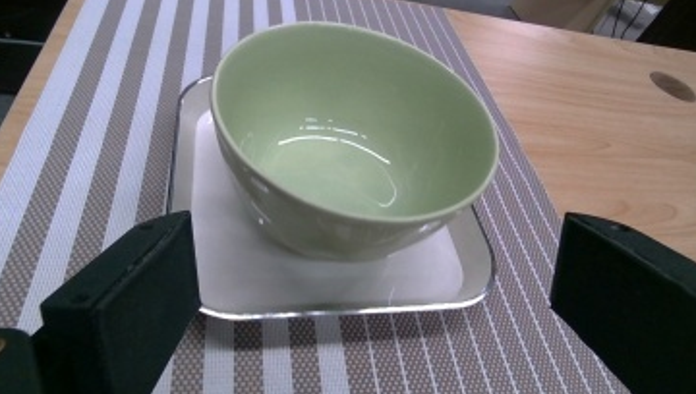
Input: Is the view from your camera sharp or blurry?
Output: Slightly soft, but clear enough
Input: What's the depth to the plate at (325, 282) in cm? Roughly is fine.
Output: 19 cm.
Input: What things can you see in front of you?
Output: Green bowl, white tray, striped mat, wooden table, gripper fingers
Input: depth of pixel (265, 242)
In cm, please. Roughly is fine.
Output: 20 cm.
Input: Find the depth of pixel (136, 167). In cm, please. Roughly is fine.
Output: 21 cm.
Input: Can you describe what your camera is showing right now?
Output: A light green bowl sits on a white tray with a silvery rim, on a striped mat over a wooden table, between two dark gripper fingers.
